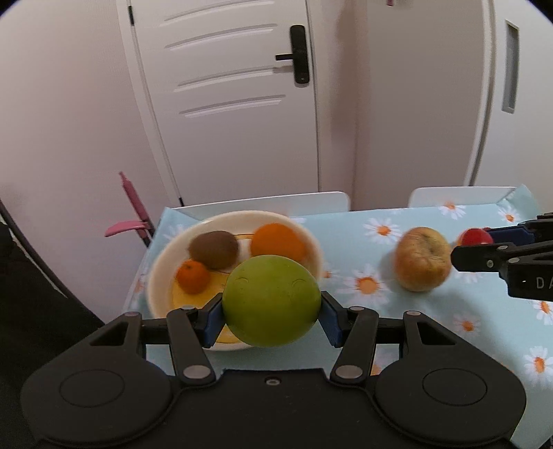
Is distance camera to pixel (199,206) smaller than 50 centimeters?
Yes
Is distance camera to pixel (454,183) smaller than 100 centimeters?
Yes
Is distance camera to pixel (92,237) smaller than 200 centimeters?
Yes
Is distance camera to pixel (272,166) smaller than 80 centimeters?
No
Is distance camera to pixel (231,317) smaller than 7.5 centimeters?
No
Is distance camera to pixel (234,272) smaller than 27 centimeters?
Yes
